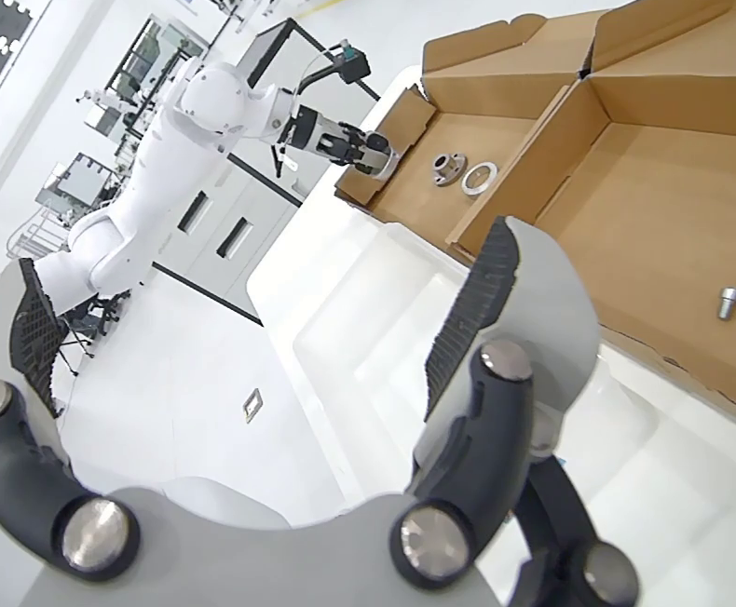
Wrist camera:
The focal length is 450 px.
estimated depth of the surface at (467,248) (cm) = 49
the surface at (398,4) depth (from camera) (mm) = 3279
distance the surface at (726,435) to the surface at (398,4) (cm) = 380
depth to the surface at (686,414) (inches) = 14
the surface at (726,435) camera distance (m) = 0.34
